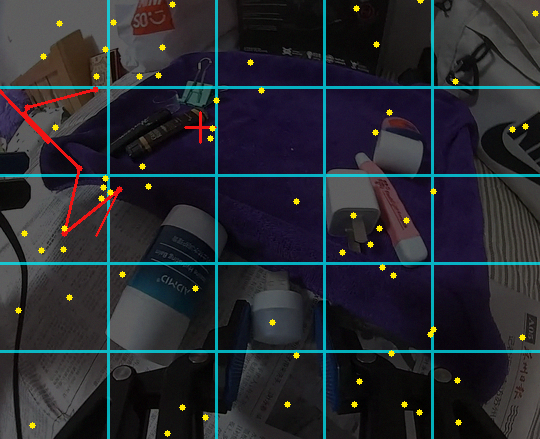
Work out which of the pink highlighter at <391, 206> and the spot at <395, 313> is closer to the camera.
The spot at <395, 313> is closest.
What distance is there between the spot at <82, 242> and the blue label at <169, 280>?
Straight line: 11.3 cm.
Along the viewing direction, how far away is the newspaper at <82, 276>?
13.7 cm.
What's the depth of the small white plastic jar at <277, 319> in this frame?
Looks like 9.7 cm.
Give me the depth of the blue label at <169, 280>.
10.0 cm from the camera.
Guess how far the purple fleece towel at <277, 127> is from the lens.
Its depth is about 20.6 cm.
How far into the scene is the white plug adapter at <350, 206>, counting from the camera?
12.1 cm from the camera.
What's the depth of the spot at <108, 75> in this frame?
I'd say 55.7 cm.
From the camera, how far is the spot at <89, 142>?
Looks like 18.7 cm.
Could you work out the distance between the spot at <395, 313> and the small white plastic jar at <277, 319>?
About 5.2 cm.
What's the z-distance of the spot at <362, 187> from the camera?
It's about 12.7 cm away.
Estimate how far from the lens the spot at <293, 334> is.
That's 9.5 cm.
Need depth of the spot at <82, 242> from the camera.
That's 15.4 cm.
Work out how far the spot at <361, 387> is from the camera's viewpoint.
Close to 5.9 cm.
